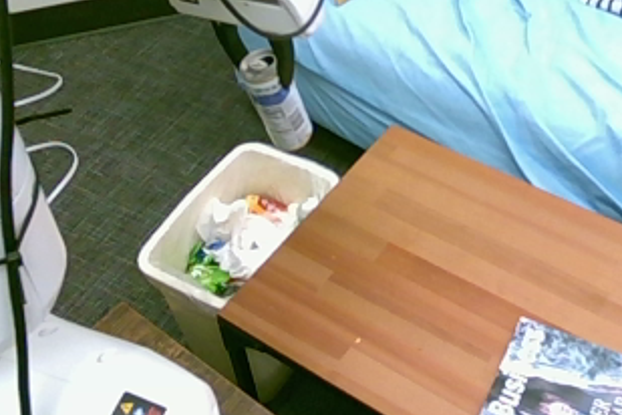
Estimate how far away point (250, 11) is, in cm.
88.4
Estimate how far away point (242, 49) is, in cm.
96.6
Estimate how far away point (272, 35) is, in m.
0.908
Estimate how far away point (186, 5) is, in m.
0.934
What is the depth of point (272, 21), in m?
0.878
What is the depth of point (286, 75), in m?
0.956
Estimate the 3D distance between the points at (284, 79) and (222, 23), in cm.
9.8
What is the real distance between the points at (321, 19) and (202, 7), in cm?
15.2
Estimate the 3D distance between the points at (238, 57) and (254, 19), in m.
0.094
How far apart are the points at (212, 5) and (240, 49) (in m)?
0.072
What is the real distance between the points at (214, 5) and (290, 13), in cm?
11.0
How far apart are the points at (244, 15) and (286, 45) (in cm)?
6.2
